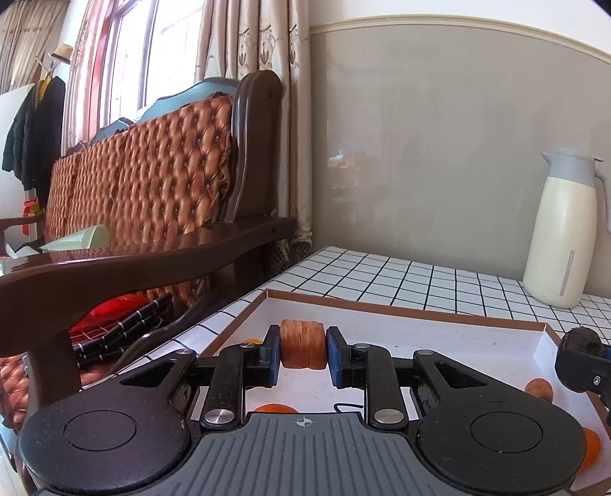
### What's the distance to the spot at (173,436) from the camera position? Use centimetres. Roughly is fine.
5

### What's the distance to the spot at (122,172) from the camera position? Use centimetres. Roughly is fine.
74

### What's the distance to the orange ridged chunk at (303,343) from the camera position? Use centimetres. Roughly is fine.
13

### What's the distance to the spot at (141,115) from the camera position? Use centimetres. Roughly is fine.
79

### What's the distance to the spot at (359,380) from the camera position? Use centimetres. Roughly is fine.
9

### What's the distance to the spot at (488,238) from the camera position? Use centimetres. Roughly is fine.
51

